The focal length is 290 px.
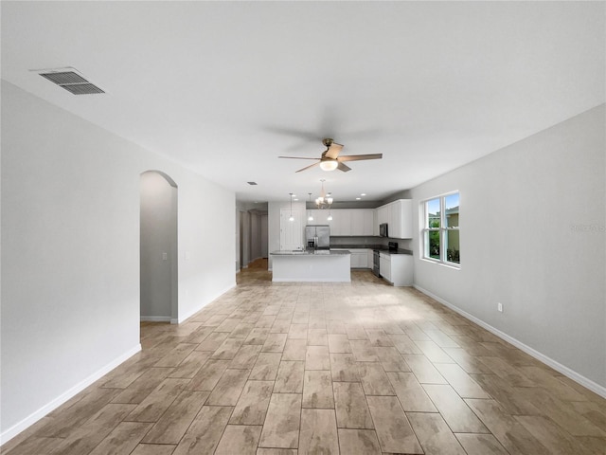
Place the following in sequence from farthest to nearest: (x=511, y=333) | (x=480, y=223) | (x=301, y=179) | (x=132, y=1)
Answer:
(x=301, y=179), (x=480, y=223), (x=511, y=333), (x=132, y=1)

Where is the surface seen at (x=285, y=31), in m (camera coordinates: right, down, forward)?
(-0.10, -1.09, 1.60)

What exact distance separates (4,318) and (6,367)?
35 centimetres

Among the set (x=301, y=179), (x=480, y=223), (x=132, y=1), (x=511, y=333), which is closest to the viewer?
(x=132, y=1)

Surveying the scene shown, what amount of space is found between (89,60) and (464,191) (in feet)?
16.7

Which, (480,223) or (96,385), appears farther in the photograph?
(480,223)

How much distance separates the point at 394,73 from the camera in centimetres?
202

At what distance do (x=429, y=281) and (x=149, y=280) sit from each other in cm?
566

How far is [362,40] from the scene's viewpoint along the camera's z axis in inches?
65.7

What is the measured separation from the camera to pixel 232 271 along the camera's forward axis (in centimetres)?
752

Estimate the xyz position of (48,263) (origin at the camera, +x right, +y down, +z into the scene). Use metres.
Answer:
(-2.12, 0.30, 2.38)

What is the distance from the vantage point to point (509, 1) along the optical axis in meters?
1.40

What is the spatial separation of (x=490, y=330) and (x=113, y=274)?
4.97 m

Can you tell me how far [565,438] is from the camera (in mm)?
2021

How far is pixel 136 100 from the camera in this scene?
95.0 inches

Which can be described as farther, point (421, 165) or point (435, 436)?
point (421, 165)

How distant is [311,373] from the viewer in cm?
296

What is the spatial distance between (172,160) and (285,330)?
3091 mm

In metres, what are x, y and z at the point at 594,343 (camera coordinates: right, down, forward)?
(2.68, 1.07, 2.63)

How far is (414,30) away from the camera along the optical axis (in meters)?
1.59

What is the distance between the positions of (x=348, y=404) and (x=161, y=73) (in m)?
2.94

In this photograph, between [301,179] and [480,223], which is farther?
[301,179]

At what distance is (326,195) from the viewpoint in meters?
8.34
